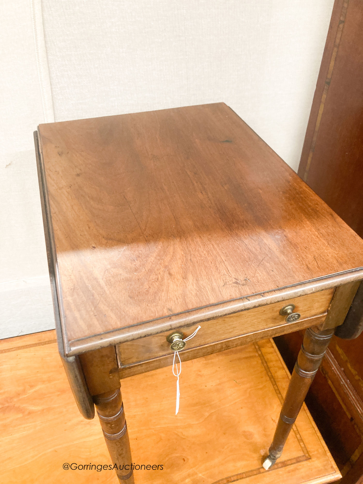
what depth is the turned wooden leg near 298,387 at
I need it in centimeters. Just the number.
103.1
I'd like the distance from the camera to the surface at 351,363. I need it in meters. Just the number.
1.249
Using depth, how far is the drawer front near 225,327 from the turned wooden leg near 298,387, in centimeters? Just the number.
30.6
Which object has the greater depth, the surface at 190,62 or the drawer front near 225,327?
surface at 190,62
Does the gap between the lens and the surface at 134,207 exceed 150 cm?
no
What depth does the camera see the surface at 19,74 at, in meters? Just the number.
1.140
